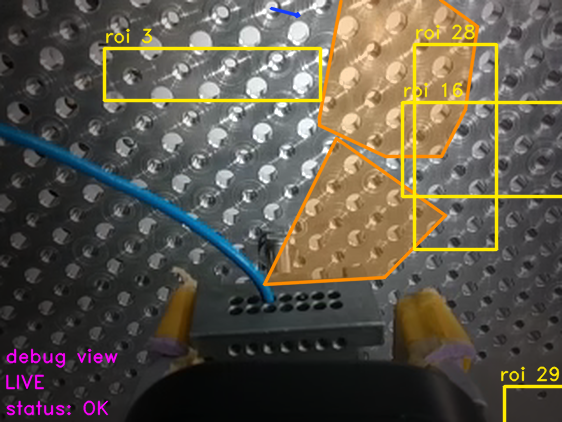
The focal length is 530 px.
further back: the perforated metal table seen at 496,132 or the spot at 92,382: The spot at 92,382.
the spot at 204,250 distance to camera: 0.268m.
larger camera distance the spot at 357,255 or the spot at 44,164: The spot at 357,255.
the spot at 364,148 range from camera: 0.251m.
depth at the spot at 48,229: 0.255m.
